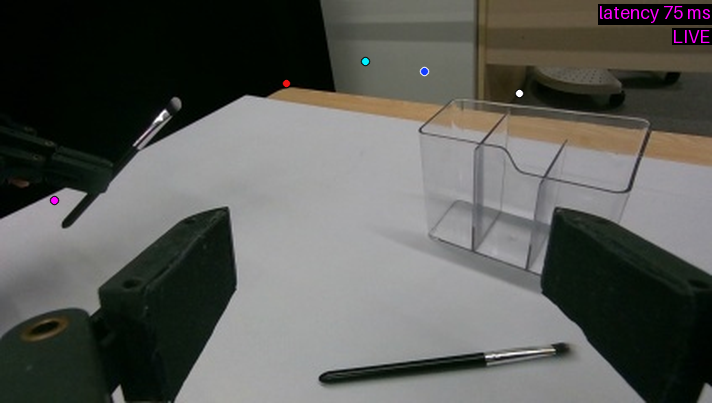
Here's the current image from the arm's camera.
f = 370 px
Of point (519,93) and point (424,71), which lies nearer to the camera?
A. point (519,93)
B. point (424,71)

B

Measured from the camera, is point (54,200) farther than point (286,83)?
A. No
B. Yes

A

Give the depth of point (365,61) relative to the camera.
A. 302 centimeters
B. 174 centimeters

B

